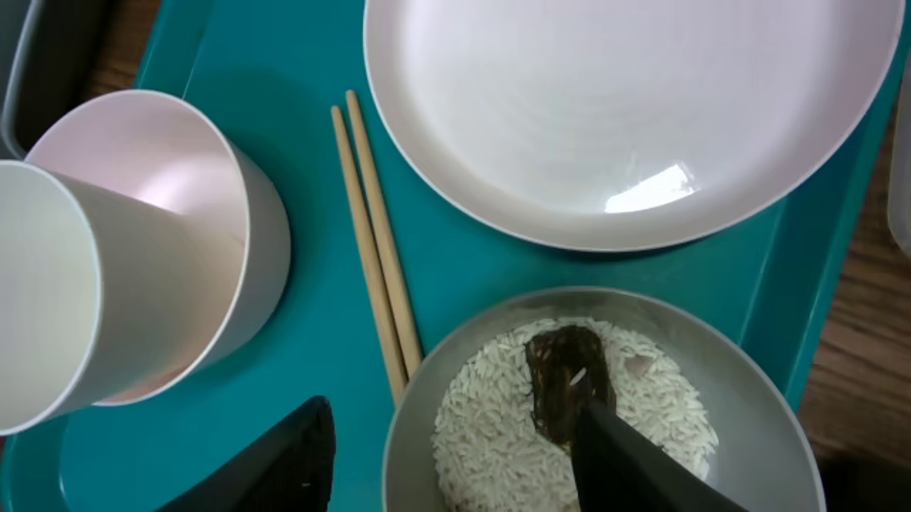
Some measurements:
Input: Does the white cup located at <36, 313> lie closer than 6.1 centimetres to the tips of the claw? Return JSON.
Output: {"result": false}
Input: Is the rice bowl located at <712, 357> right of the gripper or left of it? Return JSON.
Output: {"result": "right"}
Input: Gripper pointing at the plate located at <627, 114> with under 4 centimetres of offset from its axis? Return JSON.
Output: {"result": false}
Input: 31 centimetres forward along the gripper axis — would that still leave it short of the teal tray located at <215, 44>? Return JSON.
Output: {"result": false}
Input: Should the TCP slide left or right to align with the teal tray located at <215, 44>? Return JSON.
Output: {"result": "left"}
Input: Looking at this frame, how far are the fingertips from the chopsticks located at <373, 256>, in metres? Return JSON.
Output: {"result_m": 0.113}
